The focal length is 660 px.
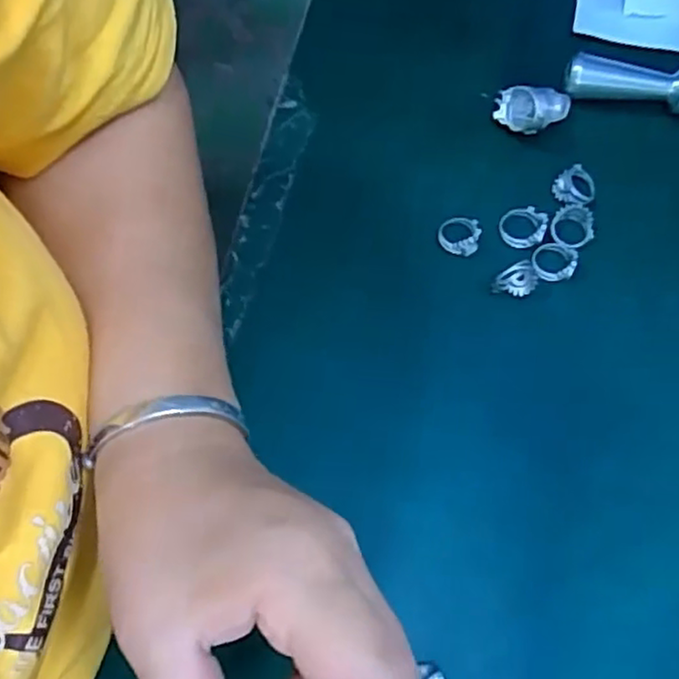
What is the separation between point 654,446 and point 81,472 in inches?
9.81

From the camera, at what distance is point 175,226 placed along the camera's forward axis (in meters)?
0.253

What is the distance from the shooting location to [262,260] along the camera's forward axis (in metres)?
0.349

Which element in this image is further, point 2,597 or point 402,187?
point 402,187

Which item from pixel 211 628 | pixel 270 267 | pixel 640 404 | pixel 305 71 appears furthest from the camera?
pixel 305 71

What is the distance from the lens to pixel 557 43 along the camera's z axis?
1.298 ft

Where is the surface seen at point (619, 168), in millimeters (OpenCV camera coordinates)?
(150, -91, 360)

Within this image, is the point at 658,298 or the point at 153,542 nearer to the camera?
the point at 153,542

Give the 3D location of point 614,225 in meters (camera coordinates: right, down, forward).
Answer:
(0.144, -0.059, 0.350)

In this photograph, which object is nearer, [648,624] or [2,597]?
[2,597]

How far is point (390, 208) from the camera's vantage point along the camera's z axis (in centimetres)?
35.9

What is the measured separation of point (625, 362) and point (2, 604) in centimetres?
28.1

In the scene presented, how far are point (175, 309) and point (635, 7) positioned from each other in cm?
33.7

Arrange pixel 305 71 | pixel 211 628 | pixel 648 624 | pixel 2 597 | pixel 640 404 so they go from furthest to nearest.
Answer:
pixel 305 71, pixel 640 404, pixel 648 624, pixel 2 597, pixel 211 628

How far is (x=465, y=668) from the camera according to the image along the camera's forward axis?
26.8 centimetres

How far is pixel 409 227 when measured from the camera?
35.5 centimetres

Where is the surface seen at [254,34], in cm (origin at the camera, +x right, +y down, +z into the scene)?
(-16.6, -59.1, 135.2)

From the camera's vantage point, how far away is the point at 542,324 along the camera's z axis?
1.087ft

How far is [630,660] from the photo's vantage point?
26.8 centimetres

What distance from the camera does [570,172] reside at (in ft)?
1.168

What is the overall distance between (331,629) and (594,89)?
13.12 inches

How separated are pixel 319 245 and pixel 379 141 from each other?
7.3 centimetres
